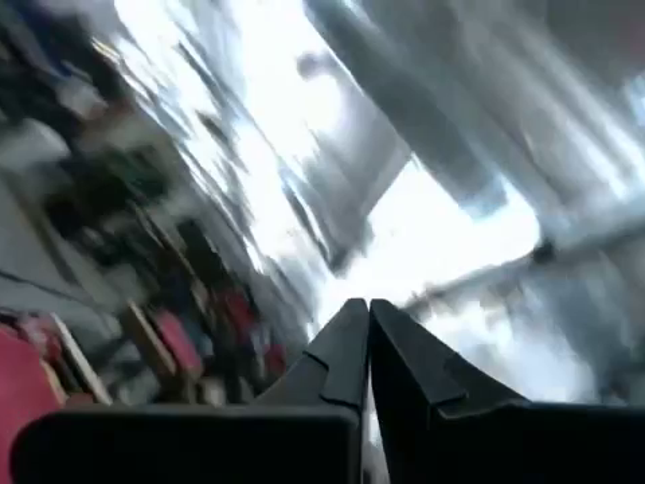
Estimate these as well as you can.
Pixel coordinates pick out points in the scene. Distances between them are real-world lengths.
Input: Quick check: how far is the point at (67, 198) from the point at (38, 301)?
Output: Close to 1.58 m.
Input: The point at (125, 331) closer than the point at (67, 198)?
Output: Yes.
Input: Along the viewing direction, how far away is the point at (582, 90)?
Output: About 1.84 m from the camera.
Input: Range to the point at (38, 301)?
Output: 3.25 m or so.
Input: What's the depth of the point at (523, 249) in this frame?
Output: Roughly 2.41 m from the viewpoint.
